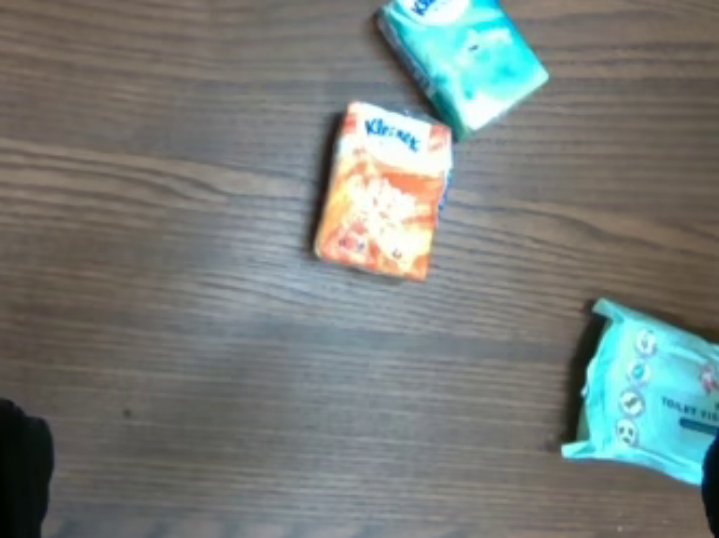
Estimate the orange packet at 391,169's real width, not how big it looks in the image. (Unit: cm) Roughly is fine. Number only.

5

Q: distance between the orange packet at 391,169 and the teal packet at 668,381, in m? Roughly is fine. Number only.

0.17

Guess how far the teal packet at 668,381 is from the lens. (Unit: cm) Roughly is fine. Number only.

34

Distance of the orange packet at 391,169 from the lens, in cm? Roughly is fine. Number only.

32

